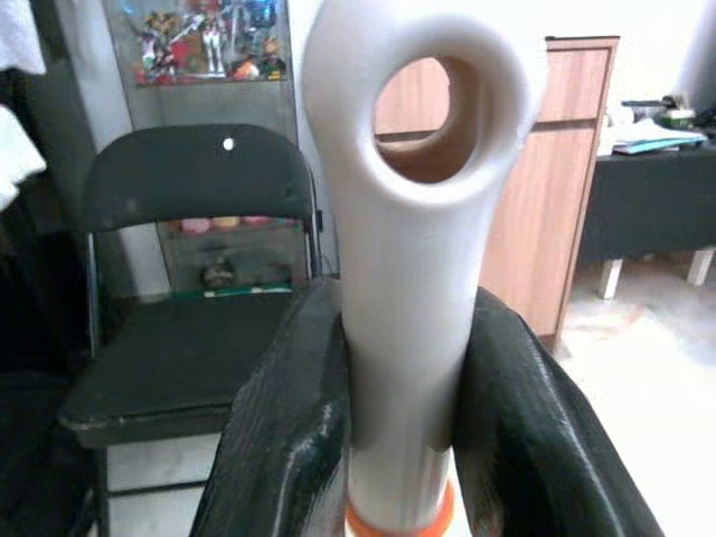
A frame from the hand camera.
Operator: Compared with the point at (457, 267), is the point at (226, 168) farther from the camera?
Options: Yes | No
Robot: Yes
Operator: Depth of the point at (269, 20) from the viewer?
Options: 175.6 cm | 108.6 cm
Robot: 108.6 cm
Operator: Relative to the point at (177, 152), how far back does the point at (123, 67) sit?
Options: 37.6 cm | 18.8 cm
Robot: 18.8 cm
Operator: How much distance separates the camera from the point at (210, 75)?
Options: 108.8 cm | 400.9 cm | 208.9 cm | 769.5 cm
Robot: 108.8 cm
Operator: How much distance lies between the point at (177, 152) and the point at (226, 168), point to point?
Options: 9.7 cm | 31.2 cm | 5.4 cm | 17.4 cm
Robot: 9.7 cm
